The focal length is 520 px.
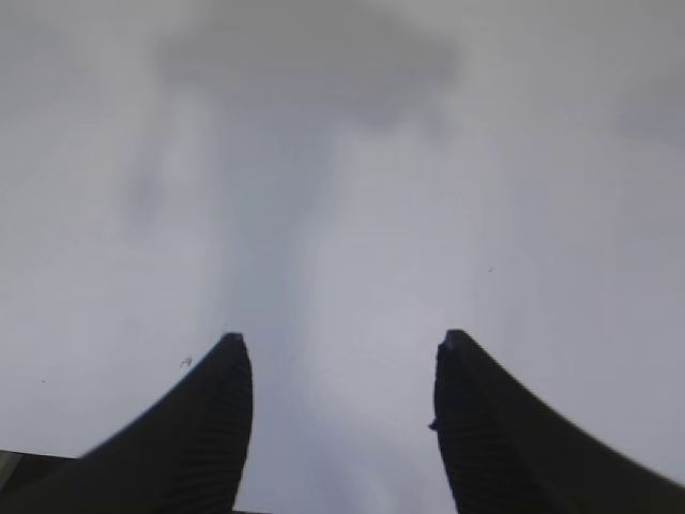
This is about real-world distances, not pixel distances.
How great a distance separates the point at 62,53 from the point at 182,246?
0.428 ft

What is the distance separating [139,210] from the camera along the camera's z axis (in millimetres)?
317

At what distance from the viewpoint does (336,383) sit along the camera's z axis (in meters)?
0.327

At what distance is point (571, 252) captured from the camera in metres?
0.309

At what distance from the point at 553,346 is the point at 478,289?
57mm

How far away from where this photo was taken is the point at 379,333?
32.1cm

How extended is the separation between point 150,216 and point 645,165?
0.950 ft

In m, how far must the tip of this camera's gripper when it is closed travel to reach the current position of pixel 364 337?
0.205

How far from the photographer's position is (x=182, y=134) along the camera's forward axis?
1.016 feet

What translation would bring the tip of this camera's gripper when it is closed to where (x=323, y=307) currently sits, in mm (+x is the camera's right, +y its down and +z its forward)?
(-12, 18, 200)

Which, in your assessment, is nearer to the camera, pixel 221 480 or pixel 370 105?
pixel 221 480

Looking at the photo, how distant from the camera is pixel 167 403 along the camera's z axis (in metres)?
0.087

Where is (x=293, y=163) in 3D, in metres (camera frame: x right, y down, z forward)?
(-0.030, -0.043, 0.309)

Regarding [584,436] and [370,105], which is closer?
[584,436]

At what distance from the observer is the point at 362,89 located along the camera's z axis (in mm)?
302

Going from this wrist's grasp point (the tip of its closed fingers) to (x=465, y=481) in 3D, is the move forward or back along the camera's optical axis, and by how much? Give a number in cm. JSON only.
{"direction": "back", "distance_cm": 2.4}

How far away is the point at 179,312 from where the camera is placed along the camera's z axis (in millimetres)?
325

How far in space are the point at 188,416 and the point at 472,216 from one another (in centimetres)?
25.0

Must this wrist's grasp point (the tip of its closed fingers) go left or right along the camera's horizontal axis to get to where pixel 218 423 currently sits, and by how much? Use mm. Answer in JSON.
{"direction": "left", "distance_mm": 21}

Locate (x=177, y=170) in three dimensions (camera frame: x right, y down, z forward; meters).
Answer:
(-0.100, -0.039, 0.313)

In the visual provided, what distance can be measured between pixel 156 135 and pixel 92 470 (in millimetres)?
270

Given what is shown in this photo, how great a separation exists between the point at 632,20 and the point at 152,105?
0.897ft

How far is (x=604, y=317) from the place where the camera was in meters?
0.314

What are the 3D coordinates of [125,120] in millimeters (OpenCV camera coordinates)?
(-129, -68, 310)
